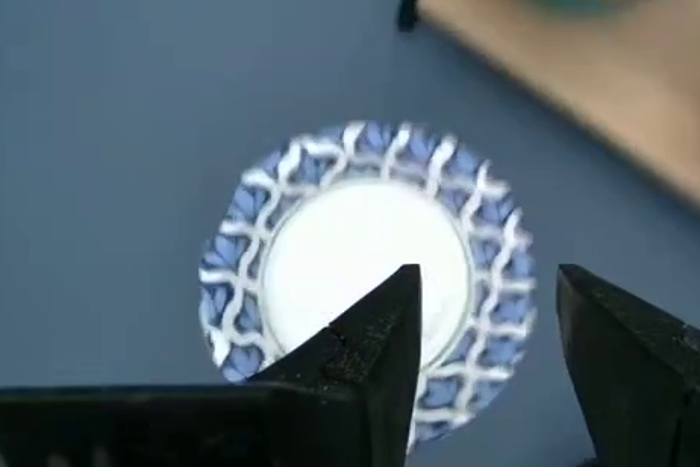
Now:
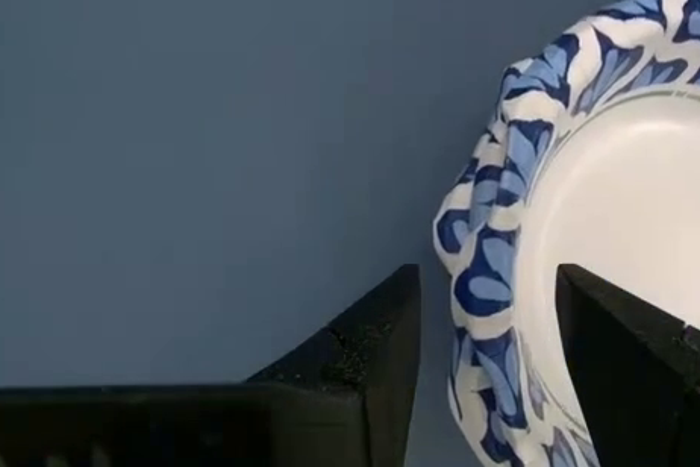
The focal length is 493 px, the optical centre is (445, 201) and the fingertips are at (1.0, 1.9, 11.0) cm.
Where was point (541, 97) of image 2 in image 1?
[262, 176]
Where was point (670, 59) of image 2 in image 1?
[363, 163]
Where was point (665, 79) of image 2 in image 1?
[373, 173]
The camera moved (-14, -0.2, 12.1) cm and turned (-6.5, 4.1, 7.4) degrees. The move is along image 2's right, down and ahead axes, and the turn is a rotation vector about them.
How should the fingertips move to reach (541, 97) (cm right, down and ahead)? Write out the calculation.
In image 1: (262, 176)
Lens distortion: small
Without the rotation = (262, 176) rotated by (6.5, -4.1, -7.4) degrees = (213, 145)
Shift in x = 213 - 541 = -328 px
Pixels from centre = 213 - 445 = -232 px
Depth = (focal length · move right - pixels from centre · move ahead) / shift = (493 · (-14) - (-232) · 12.1) / (-328) = (-6902 - (-2807.2)) / (-328) = -4094.8 / (-328) = 12.5 cm
Right of the camera = (x - centre x) · depth / focal length = (541 - 445) · 12.5 / 493 = 2.4 cm
Down from the camera = (y - centre y) · depth / focal length = (97 - 201) · 12.5 / 493 = -2.6 cm
From the fingertips = (right, down, depth) - fingertips = (2.4, -2.6, 12.5) - (1.0, 1.9, 11.0) = (1.4, -4.5, 1.5) cm
Between the fingers? no
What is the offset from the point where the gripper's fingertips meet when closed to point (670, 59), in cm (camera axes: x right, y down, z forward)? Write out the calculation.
In image 1: (363, 163)
Lens distortion: small
Without the rotation = (363, 163) rotated by (6.5, -4.1, -7.4) degrees = (317, 119)
Shift in x = 317 - 670 = -353 px
Pixels from centre = 317 - 445 = -128 px
Depth = (focal length · move right - pixels from centre · move ahead) / shift = (493 · (-14) - (-128) · 12.1) / (-353) = (-6902 - (-1548.8)) / (-353) = -5353.2 / (-353) = 15.2 cm
Right of the camera = (x - centre x) · depth / focal length = (670 - 445) · 15.2 / 493 = 6.9 cm
Down from the camera = (y - centre y) · depth / focal length = (59 - 201) · 15.2 / 493 = -4.4 cm
From the fingertips = (right, down, depth) - fingertips = (6.9, -4.4, 15.2) - (1.0, 1.9, 11.0) = (5.9, -6.3, 4.2) cm
Between the fingers? no
